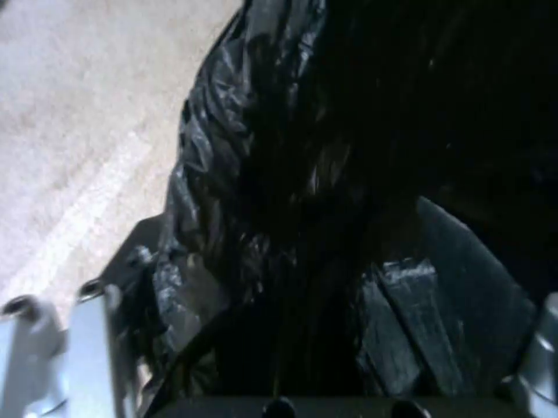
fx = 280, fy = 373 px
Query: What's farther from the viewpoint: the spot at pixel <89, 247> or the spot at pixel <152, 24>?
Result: the spot at pixel <152, 24>
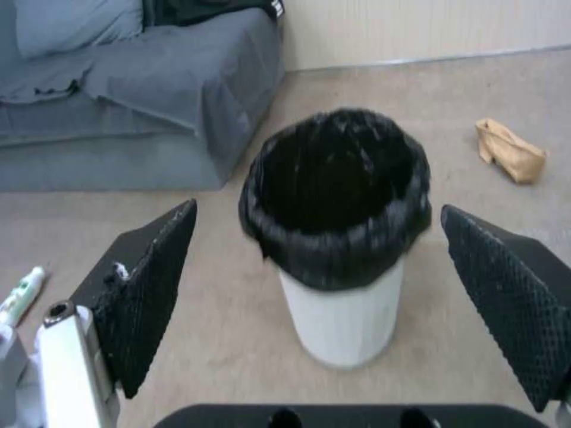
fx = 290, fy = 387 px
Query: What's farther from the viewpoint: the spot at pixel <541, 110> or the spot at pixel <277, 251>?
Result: the spot at pixel <541, 110>
